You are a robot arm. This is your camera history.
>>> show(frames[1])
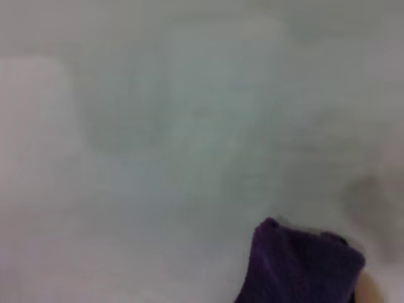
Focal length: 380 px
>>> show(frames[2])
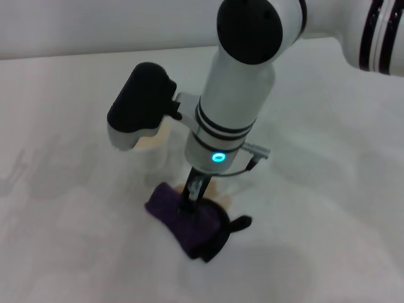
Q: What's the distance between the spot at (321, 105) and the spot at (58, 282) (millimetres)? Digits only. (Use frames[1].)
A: 210
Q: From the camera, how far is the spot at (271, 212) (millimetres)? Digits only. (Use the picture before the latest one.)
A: 238
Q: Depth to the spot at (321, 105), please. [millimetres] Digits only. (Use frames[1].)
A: 235
